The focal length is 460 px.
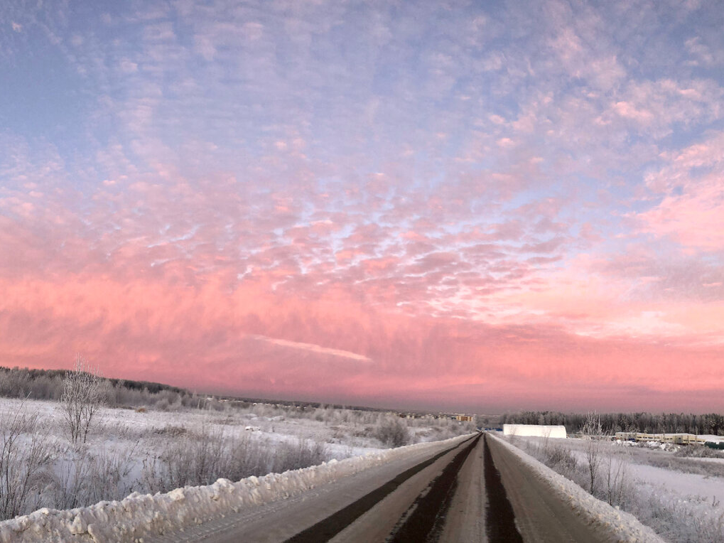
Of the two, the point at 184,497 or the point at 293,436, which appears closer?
the point at 184,497

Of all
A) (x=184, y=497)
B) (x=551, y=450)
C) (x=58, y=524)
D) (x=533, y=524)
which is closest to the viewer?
(x=58, y=524)

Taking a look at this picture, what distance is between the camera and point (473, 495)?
13062 mm

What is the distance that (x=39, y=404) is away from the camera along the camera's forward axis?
2113 inches

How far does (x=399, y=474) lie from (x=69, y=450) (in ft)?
40.3

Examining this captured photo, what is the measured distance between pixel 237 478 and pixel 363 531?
7.56 meters

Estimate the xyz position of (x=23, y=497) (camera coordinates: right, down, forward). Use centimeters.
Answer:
(-616, 412, 806)

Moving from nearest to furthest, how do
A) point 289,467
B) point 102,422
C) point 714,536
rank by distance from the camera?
point 714,536, point 289,467, point 102,422

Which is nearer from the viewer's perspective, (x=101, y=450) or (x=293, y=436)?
(x=101, y=450)

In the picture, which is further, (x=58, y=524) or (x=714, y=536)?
(x=714, y=536)

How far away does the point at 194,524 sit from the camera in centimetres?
701

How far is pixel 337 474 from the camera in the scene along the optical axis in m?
14.6

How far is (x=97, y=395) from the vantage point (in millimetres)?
21273

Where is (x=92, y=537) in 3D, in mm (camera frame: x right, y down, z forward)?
(-3403, 3364, 5632)

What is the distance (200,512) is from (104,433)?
2091 centimetres

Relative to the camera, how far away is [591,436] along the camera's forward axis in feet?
64.2

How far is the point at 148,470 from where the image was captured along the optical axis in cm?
1409

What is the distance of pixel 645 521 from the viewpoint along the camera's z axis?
48.1 ft

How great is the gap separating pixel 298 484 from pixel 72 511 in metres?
6.30

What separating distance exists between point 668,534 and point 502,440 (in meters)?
68.6

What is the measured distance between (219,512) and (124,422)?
3243 cm

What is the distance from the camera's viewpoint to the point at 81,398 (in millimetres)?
20445

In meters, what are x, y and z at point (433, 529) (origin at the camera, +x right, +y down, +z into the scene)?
(1.27, 4.62, 8.31)
